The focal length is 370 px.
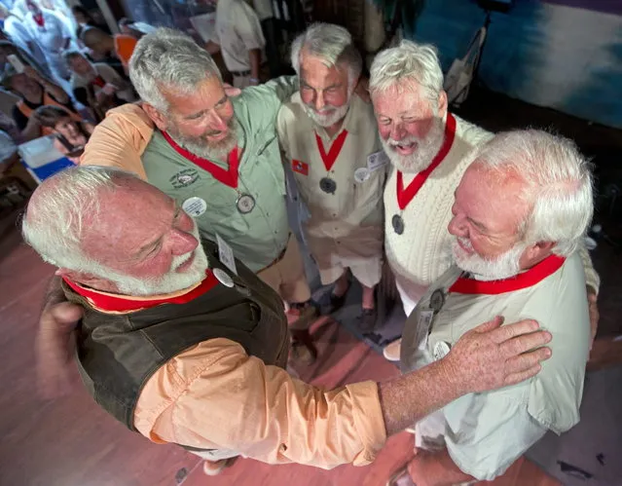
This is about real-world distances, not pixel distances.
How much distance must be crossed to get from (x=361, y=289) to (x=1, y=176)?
489 centimetres

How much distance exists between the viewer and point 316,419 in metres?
1.19

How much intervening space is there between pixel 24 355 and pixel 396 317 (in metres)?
3.44

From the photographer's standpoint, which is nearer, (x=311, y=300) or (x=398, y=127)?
(x=398, y=127)

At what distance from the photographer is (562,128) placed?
10.3 ft

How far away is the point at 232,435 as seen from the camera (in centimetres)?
113

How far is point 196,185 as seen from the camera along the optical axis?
2.17 meters

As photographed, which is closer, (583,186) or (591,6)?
(583,186)

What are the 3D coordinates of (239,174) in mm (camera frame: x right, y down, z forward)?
(-426, -409, 2240)

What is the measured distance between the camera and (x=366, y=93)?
235 centimetres

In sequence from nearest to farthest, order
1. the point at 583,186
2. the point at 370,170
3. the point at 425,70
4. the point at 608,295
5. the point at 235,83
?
the point at 583,186, the point at 425,70, the point at 370,170, the point at 608,295, the point at 235,83

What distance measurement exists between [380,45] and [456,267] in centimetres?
241

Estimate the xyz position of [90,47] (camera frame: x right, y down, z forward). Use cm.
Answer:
(-269, -238, 454)

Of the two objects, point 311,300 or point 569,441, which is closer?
point 569,441

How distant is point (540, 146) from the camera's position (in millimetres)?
1270

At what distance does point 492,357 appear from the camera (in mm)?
1190

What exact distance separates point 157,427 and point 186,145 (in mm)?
1436

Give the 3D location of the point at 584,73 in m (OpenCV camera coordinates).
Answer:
(2.10, -1.30, 2.86)

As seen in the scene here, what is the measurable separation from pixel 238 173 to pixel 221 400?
56.4 inches

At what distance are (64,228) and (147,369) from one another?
502mm

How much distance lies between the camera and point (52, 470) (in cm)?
274

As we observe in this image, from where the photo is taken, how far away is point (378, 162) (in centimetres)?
244

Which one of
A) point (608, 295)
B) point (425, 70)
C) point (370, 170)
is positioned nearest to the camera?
point (425, 70)
